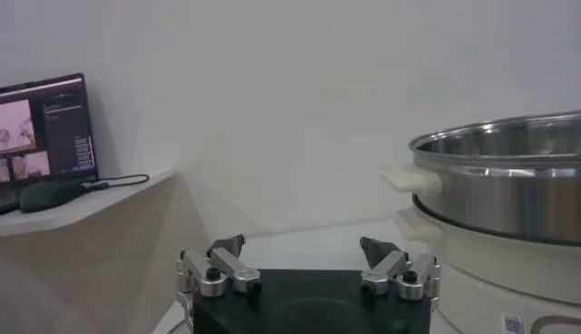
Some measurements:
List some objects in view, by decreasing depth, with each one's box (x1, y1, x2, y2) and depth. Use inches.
- black laptop: [0, 74, 97, 213], 28.3 in
- black computer mouse: [19, 181, 89, 212], 18.7 in
- white electric cooker: [383, 111, 581, 334], 10.3 in
- stainless steel steamer pot: [409, 112, 581, 246], 9.7 in

